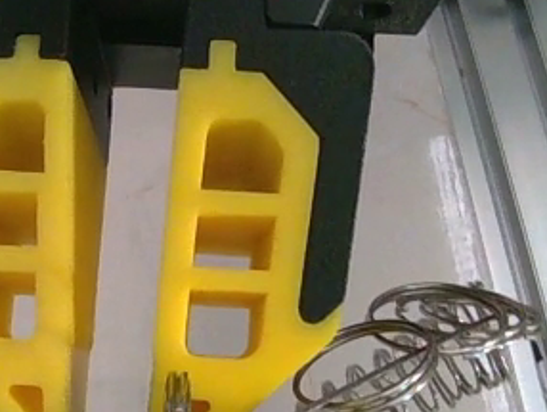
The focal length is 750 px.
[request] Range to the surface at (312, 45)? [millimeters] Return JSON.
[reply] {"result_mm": 103}
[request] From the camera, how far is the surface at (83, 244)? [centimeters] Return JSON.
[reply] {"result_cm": 11.2}
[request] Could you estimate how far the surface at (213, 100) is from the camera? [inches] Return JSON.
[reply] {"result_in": 4.0}
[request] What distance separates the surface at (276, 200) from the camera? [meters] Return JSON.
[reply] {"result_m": 0.104}
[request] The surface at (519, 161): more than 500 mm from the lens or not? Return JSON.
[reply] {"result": false}
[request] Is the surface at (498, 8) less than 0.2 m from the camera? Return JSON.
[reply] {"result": false}
